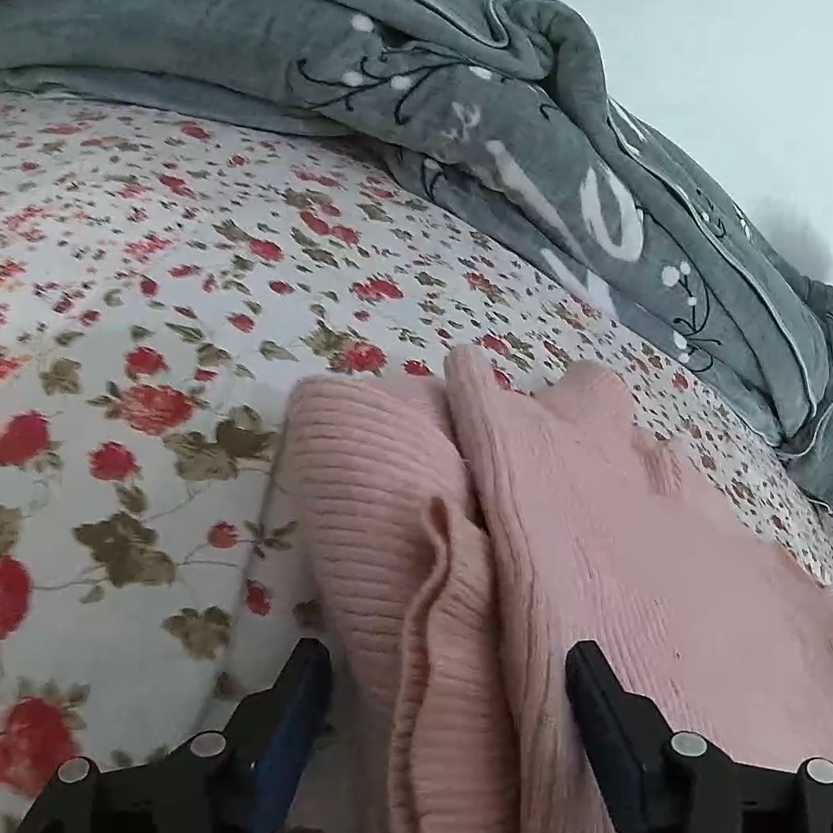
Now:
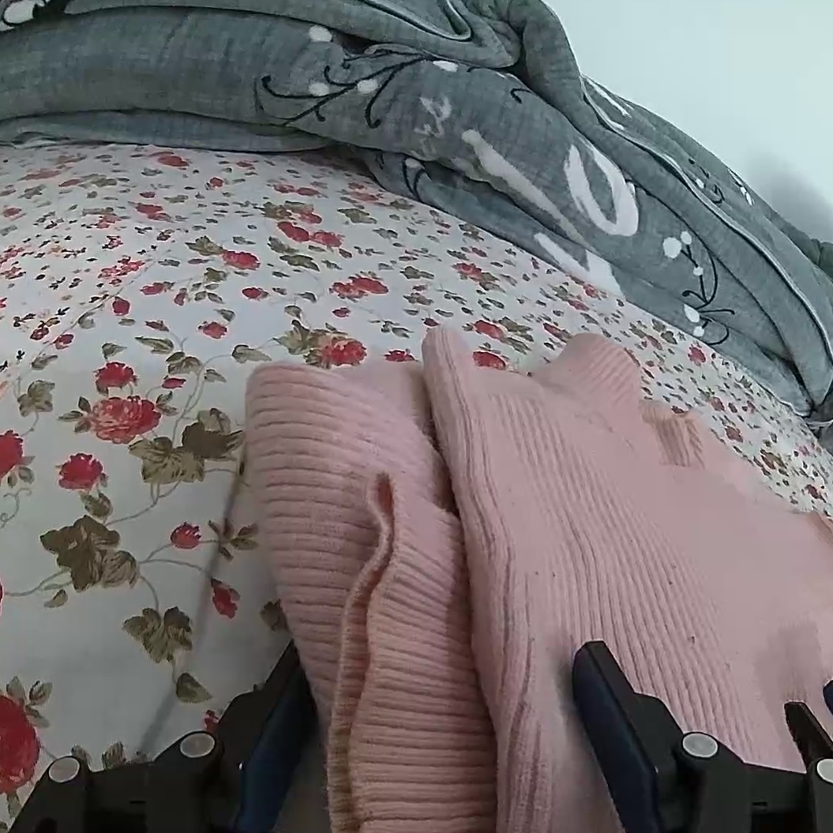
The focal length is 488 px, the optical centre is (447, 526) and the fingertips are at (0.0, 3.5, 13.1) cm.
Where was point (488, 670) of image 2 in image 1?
[514, 679]
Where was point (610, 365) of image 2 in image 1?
[607, 393]
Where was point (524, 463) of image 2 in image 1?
[542, 488]
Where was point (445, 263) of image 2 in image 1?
[456, 271]
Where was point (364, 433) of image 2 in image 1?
[412, 453]
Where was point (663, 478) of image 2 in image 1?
[651, 508]
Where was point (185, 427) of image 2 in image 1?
[218, 423]
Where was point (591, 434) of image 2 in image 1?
[591, 461]
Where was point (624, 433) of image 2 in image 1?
[617, 461]
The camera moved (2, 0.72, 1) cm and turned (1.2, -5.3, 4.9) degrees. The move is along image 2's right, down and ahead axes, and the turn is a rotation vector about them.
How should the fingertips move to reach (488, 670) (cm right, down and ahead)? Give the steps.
In image 1: (514, 679)
Lens distortion: small
Without the rotation = (514, 679) rotated by (-1.2, 5.3, -4.9) degrees = (575, 685)
Parallax in x = 575 - 488 = 87 px
Pixels from centre = 575 - 447 = 128 px
Depth = (focal length * move right - pixels from centre * move ahead) / parallax = (488 * 2 - 128 * 1) / 87 = (976 - 128) / 87 = 848 / 87 = 9.7 cm
Right of the camera = (x - centre x) * depth / focal length = (488 - 447) * 9.7 / 488 = 0.8 cm
Down from the camera = (y - centre y) * depth / focal length = (670 - 526) * 9.7 / 488 = 2.9 cm
From the fingertips = (right, down, depth) - fingertips = (0.8, 2.9, 9.7) - (0.0, 3.5, 13.1) = (0.8, -0.6, -3.4) cm
Between the fingers? maybe
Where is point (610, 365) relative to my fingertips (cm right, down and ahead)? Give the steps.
In image 1: (607, 393)
Lens distortion: noticeable, but triangulation still works here
Without the rotation = (607, 393) rotated by (-1.2, 5.3, -4.9) degrees = (645, 384)
Parallax in x = 645 - 610 = 35 px
Pixels from centre = 645 - 447 = 198 px
Depth = (focal length * move right - pixels from centre * move ahead) / parallax = (488 * 2 - 198 * 1) / 35 = (976 - 198) / 35 = 778 / 35 = 22.2 cm
Right of the camera: about 8.1 cm
Down from the camera: about -7.9 cm
From the fingertips = (right, down, depth) - fingertips = (8.1, -7.9, 22.2) - (0.0, 3.5, 13.1) = (8.1, -11.4, 9.1) cm
Between the fingers? no
